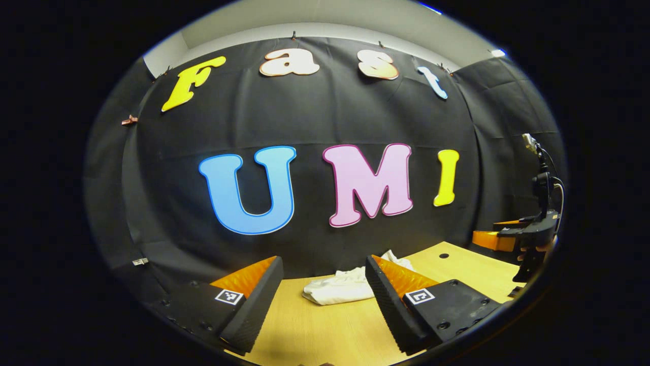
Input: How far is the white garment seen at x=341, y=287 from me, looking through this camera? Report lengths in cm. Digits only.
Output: 51.9
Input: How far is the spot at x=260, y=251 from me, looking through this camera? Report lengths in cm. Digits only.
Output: 52.9
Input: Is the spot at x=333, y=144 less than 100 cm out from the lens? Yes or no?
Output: yes
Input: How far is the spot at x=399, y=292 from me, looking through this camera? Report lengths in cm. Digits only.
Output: 6.8
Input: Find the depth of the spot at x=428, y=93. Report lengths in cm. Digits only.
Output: 56.9
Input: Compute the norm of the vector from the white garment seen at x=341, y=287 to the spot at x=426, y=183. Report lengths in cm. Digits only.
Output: 59.0
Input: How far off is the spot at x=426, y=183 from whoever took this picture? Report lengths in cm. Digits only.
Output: 58.1
